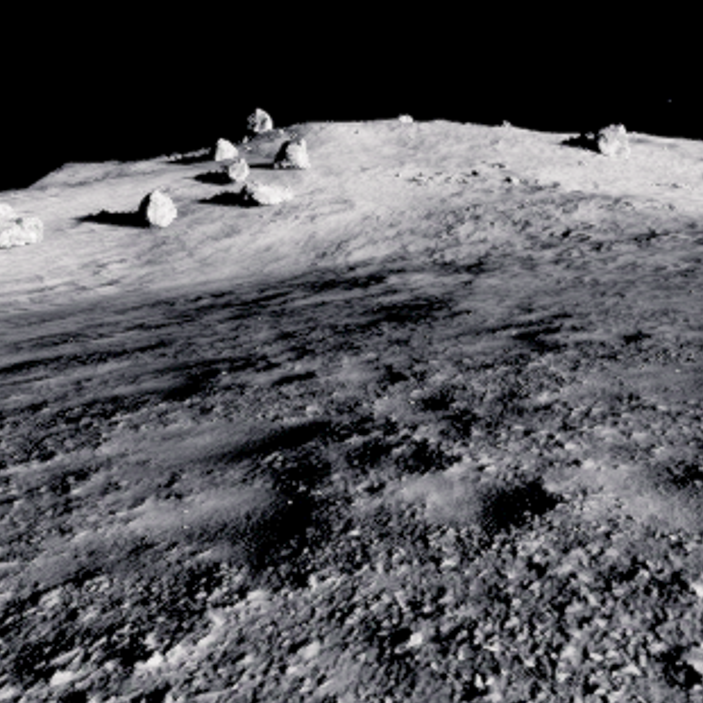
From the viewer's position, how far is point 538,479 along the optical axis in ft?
13.9

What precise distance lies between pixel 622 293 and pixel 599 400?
8.63m

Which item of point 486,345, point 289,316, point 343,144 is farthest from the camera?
point 343,144

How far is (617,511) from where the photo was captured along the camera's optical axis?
3744 mm

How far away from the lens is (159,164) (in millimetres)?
73872

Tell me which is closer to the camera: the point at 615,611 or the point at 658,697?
the point at 658,697

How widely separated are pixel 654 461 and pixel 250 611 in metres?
2.65

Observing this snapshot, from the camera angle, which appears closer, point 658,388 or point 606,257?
point 658,388

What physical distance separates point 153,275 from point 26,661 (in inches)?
1215

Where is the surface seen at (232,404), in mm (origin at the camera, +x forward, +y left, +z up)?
(6604, 1110, -470)

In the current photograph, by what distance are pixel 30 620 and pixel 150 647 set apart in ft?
1.86

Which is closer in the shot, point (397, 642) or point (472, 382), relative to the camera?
point (397, 642)

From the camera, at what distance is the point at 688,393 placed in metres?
6.08

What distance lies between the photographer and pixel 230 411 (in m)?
6.32

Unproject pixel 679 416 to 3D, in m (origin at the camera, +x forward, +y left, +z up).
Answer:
(5.42, -2.19, -0.41)

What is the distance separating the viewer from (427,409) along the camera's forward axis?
19.8 feet

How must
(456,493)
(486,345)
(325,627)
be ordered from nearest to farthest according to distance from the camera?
(325,627)
(456,493)
(486,345)

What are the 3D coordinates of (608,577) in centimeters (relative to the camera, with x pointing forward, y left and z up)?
(308, -96, -85)

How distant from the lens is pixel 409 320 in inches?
483

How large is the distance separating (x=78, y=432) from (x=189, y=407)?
1.09 m

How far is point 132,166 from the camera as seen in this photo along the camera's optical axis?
2913 inches

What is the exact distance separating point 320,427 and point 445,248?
2855cm

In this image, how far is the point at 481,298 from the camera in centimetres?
1518
